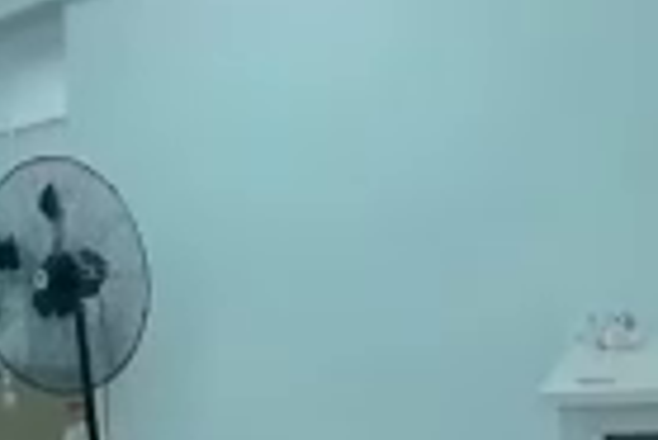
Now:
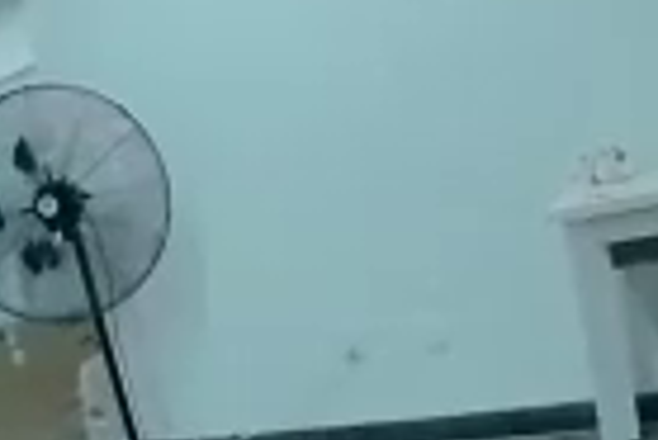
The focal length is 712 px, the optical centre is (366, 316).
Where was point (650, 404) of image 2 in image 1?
out of view
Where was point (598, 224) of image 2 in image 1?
[594, 413]
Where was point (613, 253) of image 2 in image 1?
out of view
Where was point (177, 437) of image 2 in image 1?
out of view
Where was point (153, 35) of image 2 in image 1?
[185, 122]
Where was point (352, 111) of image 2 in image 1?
[369, 230]
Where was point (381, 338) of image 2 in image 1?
out of view
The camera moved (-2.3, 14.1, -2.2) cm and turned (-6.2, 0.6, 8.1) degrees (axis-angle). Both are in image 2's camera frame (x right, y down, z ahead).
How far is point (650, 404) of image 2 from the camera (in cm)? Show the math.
In image 1: out of view, so can't triangulate
Estimated depth ≈ 207.7 cm
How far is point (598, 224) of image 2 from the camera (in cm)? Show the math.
In image 1: (594, 413)
Lens distortion: too large to triangulate
Estimated depth ≈ 118.9 cm
